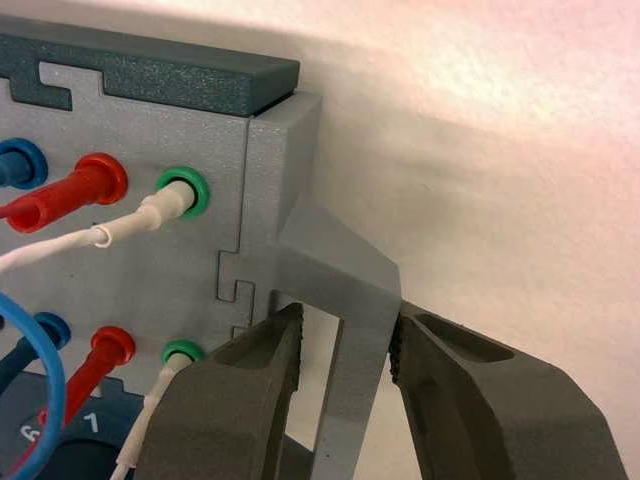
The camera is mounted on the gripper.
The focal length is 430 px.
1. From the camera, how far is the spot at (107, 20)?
7.4 inches.
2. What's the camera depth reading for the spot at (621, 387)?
8.7 inches.
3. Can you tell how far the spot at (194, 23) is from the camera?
7.2 inches.
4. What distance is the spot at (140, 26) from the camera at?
7.3 inches.
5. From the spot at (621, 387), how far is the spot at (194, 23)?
10.8 inches.
